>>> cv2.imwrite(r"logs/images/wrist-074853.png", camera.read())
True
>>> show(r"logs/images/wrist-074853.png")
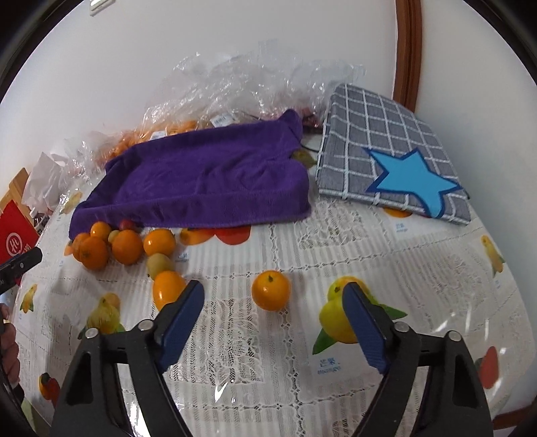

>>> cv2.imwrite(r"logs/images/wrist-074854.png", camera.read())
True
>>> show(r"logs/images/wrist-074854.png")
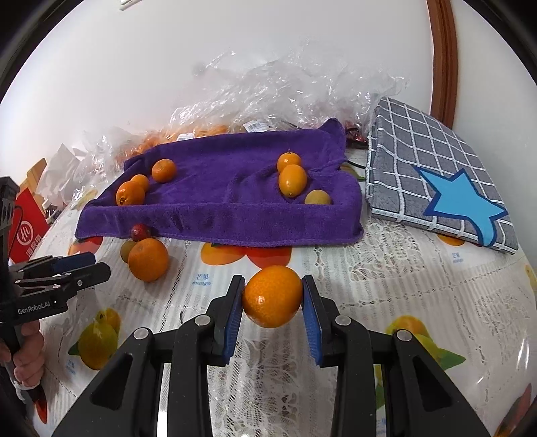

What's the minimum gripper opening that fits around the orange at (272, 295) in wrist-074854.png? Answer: Looks like 0.030m.
